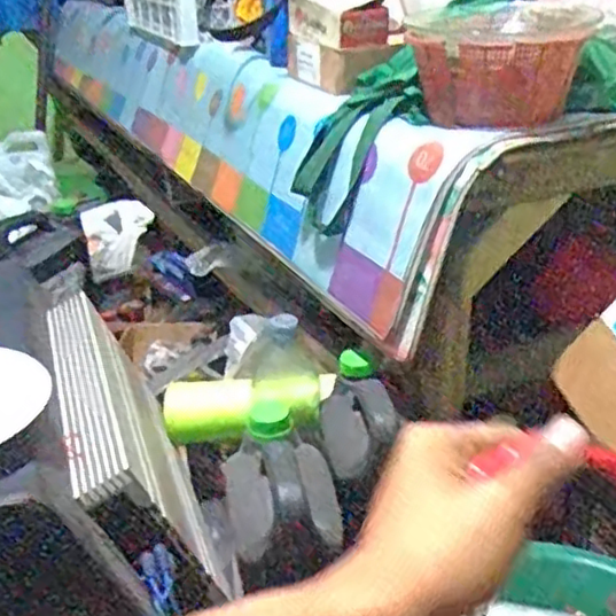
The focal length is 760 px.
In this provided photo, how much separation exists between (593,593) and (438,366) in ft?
1.087

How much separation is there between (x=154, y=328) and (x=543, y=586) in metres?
0.872

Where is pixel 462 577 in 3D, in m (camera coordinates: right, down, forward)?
(0.063, 0.109, 0.307)

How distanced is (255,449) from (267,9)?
693 millimetres

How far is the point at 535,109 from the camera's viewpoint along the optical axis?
0.781 metres

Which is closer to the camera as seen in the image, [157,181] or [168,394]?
[168,394]

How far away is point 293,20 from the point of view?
1.064 meters

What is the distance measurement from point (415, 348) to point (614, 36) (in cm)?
40.6

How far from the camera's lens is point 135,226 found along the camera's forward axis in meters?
1.619

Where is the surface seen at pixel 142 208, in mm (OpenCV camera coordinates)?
(-352, -213, 1621)

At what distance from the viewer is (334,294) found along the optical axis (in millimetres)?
928

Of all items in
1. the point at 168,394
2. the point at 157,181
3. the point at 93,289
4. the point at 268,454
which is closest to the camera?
the point at 268,454

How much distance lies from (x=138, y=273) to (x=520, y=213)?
1.036 meters

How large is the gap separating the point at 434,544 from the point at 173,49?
1.342 metres

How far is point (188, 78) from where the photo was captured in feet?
4.580

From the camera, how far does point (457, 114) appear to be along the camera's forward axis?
82.1 cm

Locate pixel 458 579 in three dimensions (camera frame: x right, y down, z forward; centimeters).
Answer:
(6.1, 11.0, 30.6)

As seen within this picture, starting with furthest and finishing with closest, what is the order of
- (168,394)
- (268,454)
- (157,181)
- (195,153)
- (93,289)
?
(157,181)
(93,289)
(195,153)
(168,394)
(268,454)

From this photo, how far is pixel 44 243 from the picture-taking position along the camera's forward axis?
1.423 m

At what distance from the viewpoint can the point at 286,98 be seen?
3.368ft

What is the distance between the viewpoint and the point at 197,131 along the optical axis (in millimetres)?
1300

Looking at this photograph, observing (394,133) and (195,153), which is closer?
(394,133)

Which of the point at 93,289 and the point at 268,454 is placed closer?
the point at 268,454
